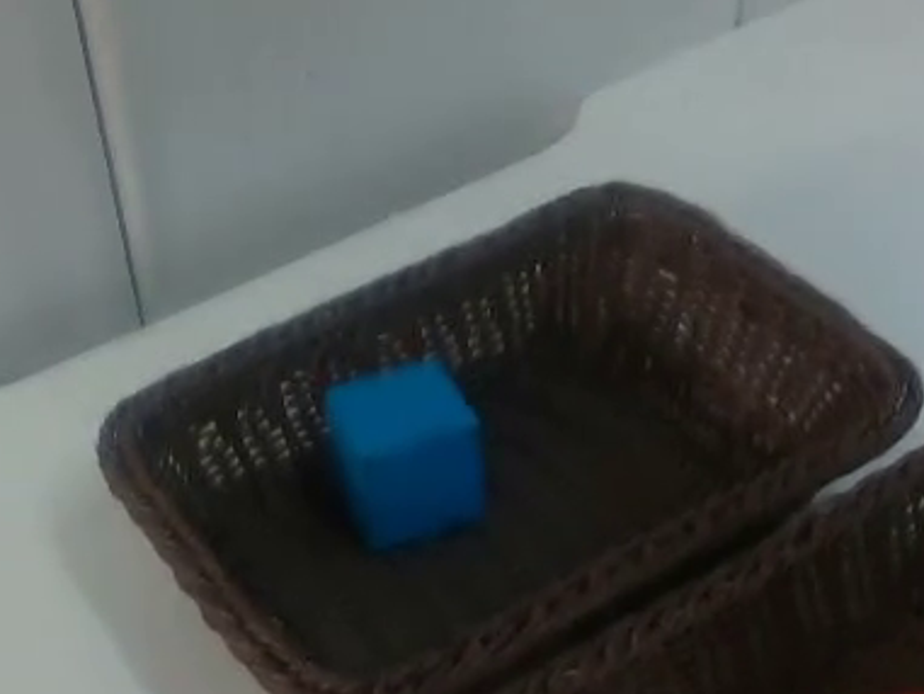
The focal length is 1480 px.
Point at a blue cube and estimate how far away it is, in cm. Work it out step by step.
Pixel: (403, 425)
Edges: (388, 372), (432, 533)
Size in pixels = √((432 − 388)² + (533 − 372)²) = 167 px
Actual size ≈ 6.8 cm
Depth = focal length × actual size ÷ size in pixels = 1480 × 6.8 ÷ 167 = 60.3 cm
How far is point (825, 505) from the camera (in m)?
0.55
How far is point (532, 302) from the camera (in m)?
0.68
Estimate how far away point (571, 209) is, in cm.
67.2
